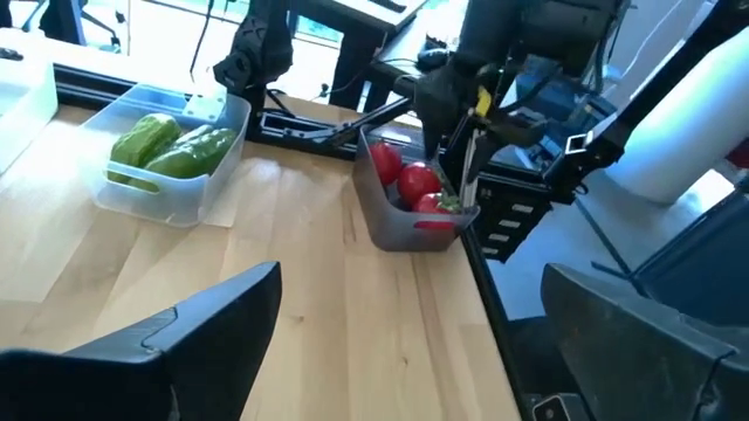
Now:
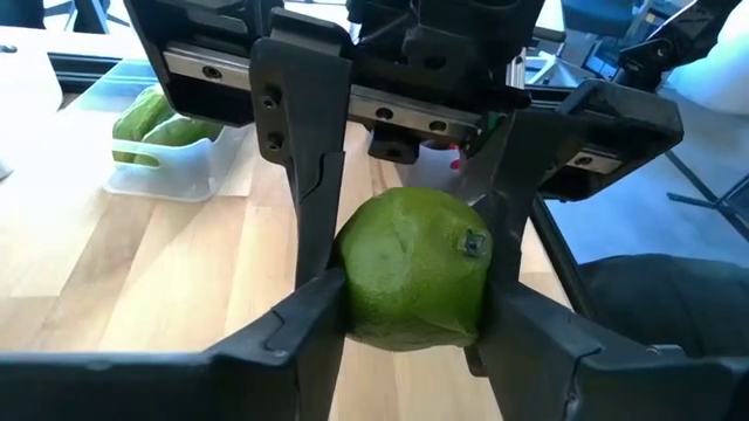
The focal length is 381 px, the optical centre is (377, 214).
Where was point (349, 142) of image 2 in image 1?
[325, 191]
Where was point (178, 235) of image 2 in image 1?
[163, 257]
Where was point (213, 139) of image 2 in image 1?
[210, 174]
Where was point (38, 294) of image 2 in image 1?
[21, 298]
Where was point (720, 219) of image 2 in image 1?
[631, 290]
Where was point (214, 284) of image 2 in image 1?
hidden
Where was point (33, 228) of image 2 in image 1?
[19, 233]
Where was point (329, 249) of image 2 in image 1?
moved
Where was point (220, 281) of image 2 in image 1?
hidden
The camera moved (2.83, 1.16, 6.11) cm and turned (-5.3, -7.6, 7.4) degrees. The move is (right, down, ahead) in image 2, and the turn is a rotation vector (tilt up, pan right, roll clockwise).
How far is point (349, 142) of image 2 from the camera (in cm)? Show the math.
In image 1: (325, 191)
Lens distortion: small
Corrected for the turn = (325, 191) rotated by (5.3, 7.6, -7.4) degrees = (371, 159)
Shift in x = 371 - 349 = 22 px
Pixels from centre = 371 - 377 = -6 px
Depth = (focal length * move right - pixels from centre * move ahead) / shift = (381 * 2.83 - (-6) * 6.11) / 22 = (1078.23 - (-36.66)) / 22 = 1114.89 / 22 = 50.7 cm
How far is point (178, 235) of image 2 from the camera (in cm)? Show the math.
In image 1: (163, 257)
Lens distortion: small
Corrected for the turn = (163, 257) rotated by (5.3, 7.6, -7.4) degrees = (231, 242)
Shift in x = 231 - 178 = 53 px
Pixels from centre = 231 - 377 = -146 px
Depth = (focal length * move right - pixels from centre * move ahead) / shift = (381 * 2.83 - (-146) * 6.11) / 53 = (1078.23 - (-892.06)) / 53 = 1970.29 / 53 = 37.2 cm
